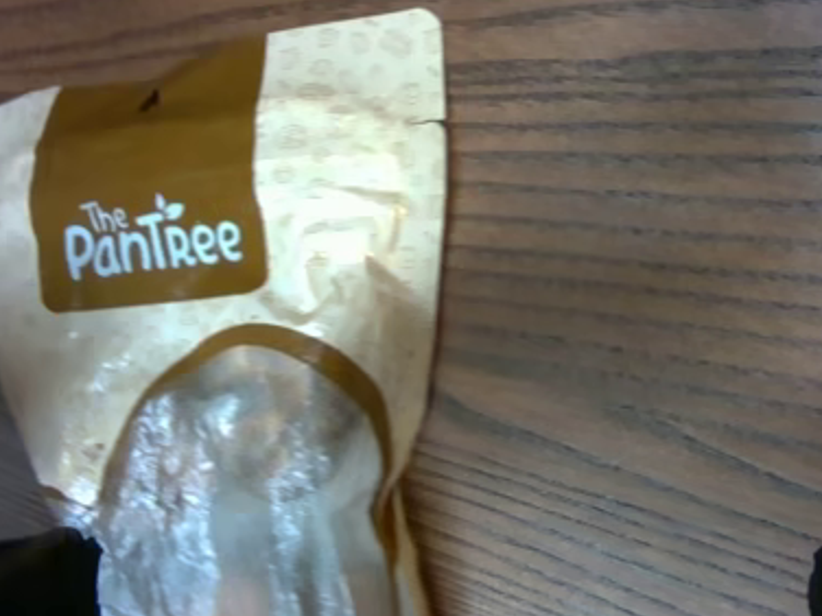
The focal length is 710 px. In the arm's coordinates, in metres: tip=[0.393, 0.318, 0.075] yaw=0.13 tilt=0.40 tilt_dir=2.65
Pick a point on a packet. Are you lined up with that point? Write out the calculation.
Packet: pixel (204, 206)
Spot straight below the gripper: (583, 393)
Offset right in the image ≈ -0.088 m
Offset up in the image ≈ 0.043 m
Image right, in the arm's axes = (cos(yaw), sin(yaw)) = (cos(0.13), sin(0.13)) = (0.992, 0.130)
Image up, in the arm's axes = (-sin(yaw), cos(yaw)) = (-0.130, 0.992)
Move = offset right × image right + offset up × image up = -0.088 × (0.992, 0.130) + 0.043 × (-0.130, 0.992) = (-0.093, 0.031) m
New position = tip + move = (0.393, 0.318) + (-0.093, 0.031) = (0.300, 0.349) m
Distance to move = √((-0.093)² + 0.031²) = 0.098 m
Lined up (within 0.02 m)? 0.098 ≥ 0.02, so no
